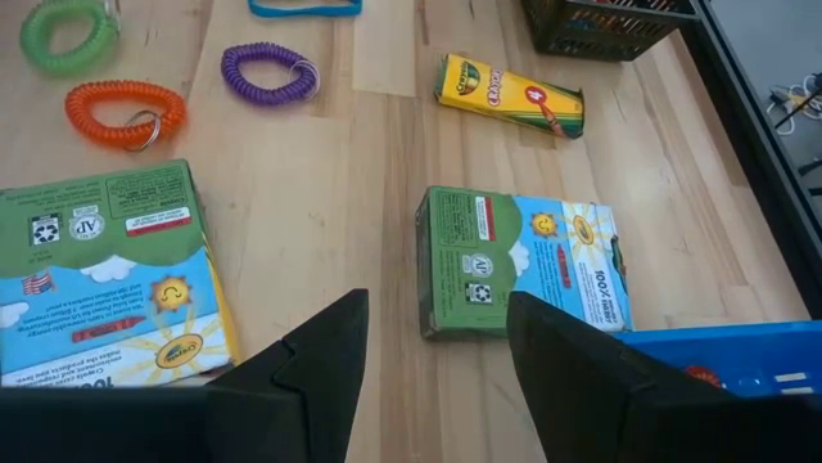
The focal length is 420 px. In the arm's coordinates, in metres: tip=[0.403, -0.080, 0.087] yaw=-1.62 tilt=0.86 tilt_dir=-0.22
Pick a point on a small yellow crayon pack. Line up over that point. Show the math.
Small yellow crayon pack: pixel (480, 89)
Spot straight below the gripper: (388, 370)
Gap right in the picture ≈ 0.053 m
Gap up in the picture ≈ 0.174 m
Picture right, in the arm's axes = (cos(yaw), sin(yaw)) = (cos(-1.62), sin(-1.62)) = (-0.049, -0.999)
Picture up, in the arm's axes = (-sin(yaw), cos(yaw)) = (0.999, -0.049)
Move = gap right · picture right + gap up · picture up = 0.053 · (-0.049, -0.999) + 0.174 · (0.999, -0.049) = (0.171, -0.061) m
Target = tip + move = (0.403, -0.080) + (0.171, -0.061) = (0.574, -0.141) m
Distance to move = √(0.171² + (-0.061)²) = 0.182 m
Lined up to begin with (within 0.02 m)? 0.182 ≥ 0.02, so no
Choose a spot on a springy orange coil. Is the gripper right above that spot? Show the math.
Springy orange coil: pixel (121, 136)
Spot straight below the gripper: (388, 370)
Gap right in the picture ≈ -0.143 m
Gap up in the picture ≈ 0.106 m
Picture right, in the arm's axes = (cos(yaw), sin(yaw)) = (cos(-1.62), sin(-1.62)) = (-0.049, -0.999)
Picture up, in the arm's axes = (-sin(yaw), cos(yaw)) = (0.999, -0.049)
Move = gap right · picture right + gap up · picture up = -0.143 · (-0.049, -0.999) + 0.106 · (0.999, -0.049) = (0.113, 0.138) m
Target = tip + move = (0.403, -0.080) + (0.113, 0.138) = (0.516, 0.058) m
Distance to move = √(0.113² + 0.138²) = 0.178 m
Lined up (within 0.02 m)? 0.178 ≥ 0.02, so no
